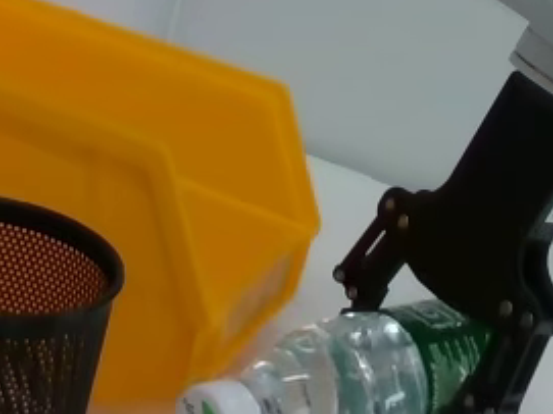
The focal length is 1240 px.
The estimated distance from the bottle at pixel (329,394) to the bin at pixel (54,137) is 14.0 cm.
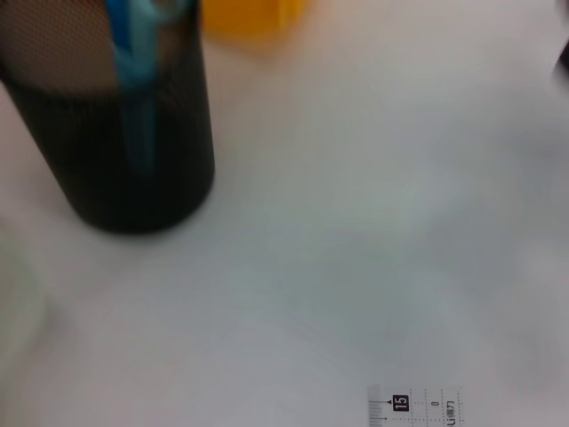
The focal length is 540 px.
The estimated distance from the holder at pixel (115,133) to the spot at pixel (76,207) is 7.8 cm.
